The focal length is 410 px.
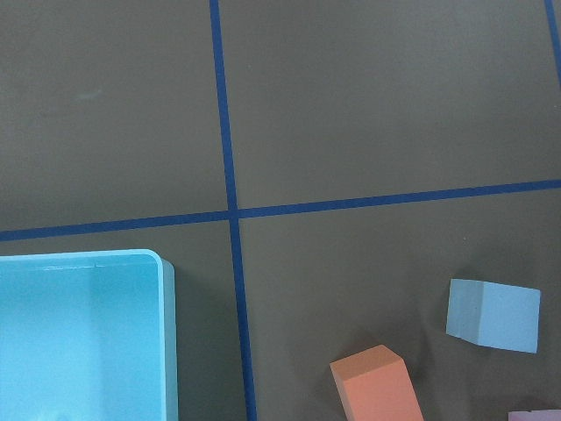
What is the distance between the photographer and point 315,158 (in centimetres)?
45.2

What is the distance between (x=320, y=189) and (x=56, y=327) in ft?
1.012

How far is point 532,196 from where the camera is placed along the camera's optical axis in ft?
1.520

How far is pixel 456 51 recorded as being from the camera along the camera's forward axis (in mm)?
475

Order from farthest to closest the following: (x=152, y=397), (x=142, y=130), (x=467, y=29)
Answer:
(x=467, y=29)
(x=142, y=130)
(x=152, y=397)

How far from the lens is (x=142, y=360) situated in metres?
0.415

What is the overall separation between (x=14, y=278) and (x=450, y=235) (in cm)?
46.6

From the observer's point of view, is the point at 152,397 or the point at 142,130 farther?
the point at 142,130

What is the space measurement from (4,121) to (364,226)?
1.323 ft

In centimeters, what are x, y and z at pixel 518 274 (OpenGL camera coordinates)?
(26.5, -7.0, -45.3)

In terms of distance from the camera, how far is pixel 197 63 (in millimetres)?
453

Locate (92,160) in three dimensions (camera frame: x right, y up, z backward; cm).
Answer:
(-20.1, 5.5, -43.5)

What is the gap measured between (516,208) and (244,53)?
13.94 inches

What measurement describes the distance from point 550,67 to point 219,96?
0.392 m

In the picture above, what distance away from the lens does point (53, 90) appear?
439mm

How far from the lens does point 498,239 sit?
456 millimetres

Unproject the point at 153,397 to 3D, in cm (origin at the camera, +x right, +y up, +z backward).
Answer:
(-12.8, -18.8, -41.2)

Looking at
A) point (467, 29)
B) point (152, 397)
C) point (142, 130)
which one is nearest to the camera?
point (152, 397)

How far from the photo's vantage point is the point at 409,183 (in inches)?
17.94

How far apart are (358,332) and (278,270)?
4.29 inches

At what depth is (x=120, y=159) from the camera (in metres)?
0.437

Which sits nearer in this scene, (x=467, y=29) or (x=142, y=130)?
(x=142, y=130)

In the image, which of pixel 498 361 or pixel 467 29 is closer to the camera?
pixel 498 361
